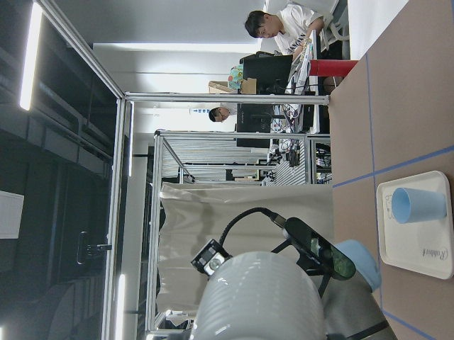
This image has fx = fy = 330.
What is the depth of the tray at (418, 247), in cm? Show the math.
Physical size ≈ 22.2 cm
Edges: (412, 175), (418, 271)
Size in the image = √((418 - 412)² + (271 - 175)²) = 96 px
Depth = focal length · physical size / size in the image = 330 · 22.2 / 96 = 76.3 cm
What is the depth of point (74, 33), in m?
0.996
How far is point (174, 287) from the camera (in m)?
1.916
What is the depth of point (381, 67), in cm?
95.7
